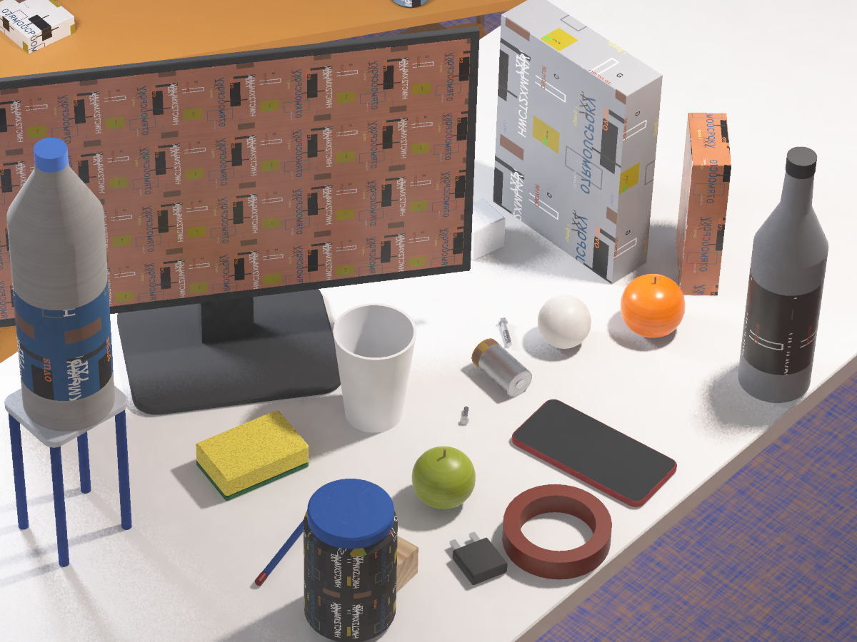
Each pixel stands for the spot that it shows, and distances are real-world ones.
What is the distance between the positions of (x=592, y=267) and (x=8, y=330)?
1249 mm

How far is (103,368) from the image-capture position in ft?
10.205

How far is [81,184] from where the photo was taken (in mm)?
2991

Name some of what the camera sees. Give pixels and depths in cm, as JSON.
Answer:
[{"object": "bolt", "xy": [505, 332], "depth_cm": 349.6}, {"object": "monitor", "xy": [256, 198], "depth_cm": 333.9}]

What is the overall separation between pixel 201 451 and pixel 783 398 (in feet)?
1.991

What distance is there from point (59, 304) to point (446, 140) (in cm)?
50.1

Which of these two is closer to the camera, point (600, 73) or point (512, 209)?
point (600, 73)

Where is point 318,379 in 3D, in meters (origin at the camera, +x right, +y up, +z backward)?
(-0.114, -0.060, -3.434)

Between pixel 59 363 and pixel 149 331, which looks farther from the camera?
pixel 149 331

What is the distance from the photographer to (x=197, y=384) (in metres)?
3.424

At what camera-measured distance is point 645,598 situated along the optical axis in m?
4.247

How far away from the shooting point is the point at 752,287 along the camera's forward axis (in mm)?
3361

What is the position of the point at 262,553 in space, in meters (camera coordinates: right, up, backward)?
(-0.163, -0.229, -3.263)

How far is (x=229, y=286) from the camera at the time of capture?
3.411 metres

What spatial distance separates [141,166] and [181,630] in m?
0.463

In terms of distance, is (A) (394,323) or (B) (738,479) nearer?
(A) (394,323)

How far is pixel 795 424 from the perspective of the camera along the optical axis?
14.727ft

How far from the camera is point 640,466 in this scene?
3352 millimetres
